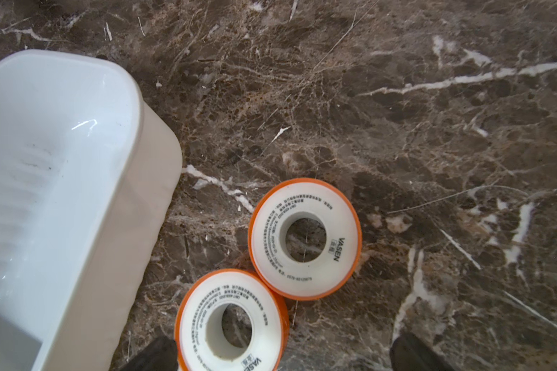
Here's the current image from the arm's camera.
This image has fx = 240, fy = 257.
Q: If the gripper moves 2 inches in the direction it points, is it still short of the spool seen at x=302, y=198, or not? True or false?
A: True.
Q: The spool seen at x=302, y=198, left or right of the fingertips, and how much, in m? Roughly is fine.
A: 0.01 metres right.
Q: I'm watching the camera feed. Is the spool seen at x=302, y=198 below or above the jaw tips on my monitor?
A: Above.
